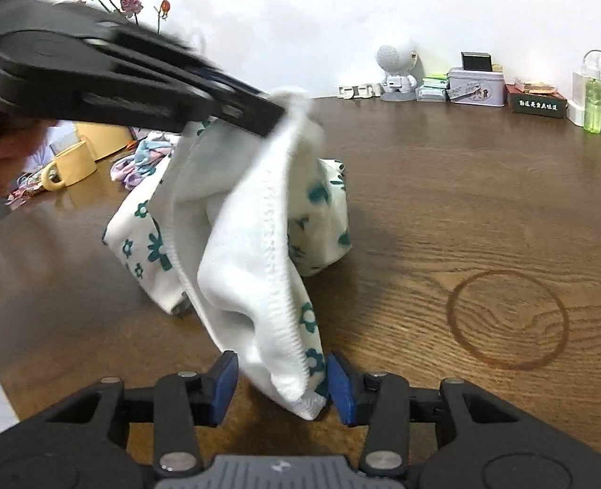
**Question:** At what distance from the camera does point x=61, y=451 appear?
**Answer:** Somewhere near 46 mm.

**Question:** is the camera less than 200 mm away from point x=387, y=236
True or false?
**Answer:** false

**Question:** Point x=276, y=76 — depth?
**Answer:** 832 mm or so.

**Question:** What's the depth of point x=259, y=436 in this frame?
**Answer:** Estimated at 160 mm.

**Question:** What's the z-distance of point x=94, y=403 from the camera?
**Answer:** It's 74 mm away.

**Question:** Estimate the distance between the camera and point x=482, y=264.
**Answer:** About 228 mm.

**Question:** Along the viewing direction, how far away is point x=554, y=243?
**Answer:** Looks like 226 mm.

